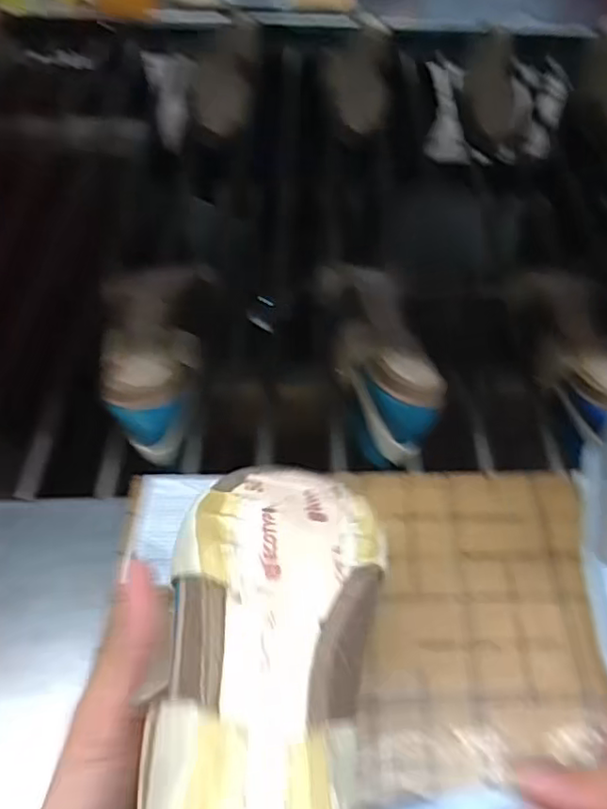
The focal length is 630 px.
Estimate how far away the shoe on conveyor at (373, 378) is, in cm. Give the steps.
Opposite edges: (364, 266), (411, 468)
True size parallel to the image plane ≈ 18.5 cm
Size in the image = √((411 - 364)² + (468 - 266)²) = 207 px
Depth = focal length · true size / size in the image = 630 · 18.5 / 207 = 56.3 cm
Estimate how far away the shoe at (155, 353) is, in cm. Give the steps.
Opposite edges: (175, 264), (152, 465)
True size parallel to the image plane ≈ 18.0 cm
Size in the image = √((175 - 152)² + (465 - 264)²) = 202 px
Depth = focal length · true size / size in the image = 630 · 18.0 / 202 = 56.1 cm
